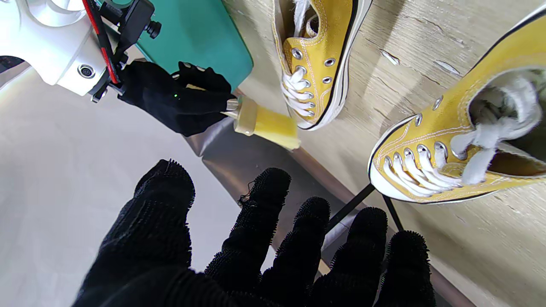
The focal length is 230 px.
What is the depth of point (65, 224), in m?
0.628
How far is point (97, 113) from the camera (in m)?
0.722
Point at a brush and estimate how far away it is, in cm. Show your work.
Pixel: (265, 122)
Edge pixels: (238, 112), (300, 142)
Size in the image = sqrt((300 - 238)^2 + (142 - 112)^2) = 69 px
True size ≈ 8.5 cm
Distance = focal length * true size / size in the image = 230 * 8.5 / 69 = 28.3 cm
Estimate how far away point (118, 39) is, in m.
0.225
